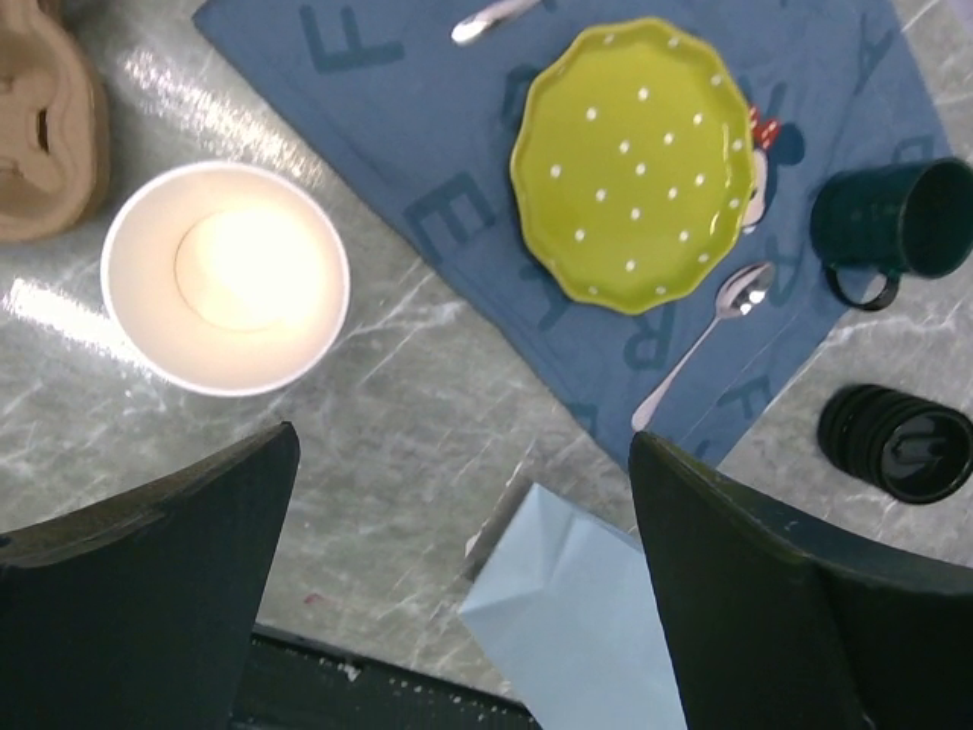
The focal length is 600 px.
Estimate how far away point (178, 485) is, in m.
0.100
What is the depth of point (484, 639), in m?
0.429
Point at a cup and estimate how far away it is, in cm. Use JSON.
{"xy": [228, 285], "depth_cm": 30.1}
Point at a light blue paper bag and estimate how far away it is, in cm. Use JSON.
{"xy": [558, 609], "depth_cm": 38.8}
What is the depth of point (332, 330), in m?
0.241
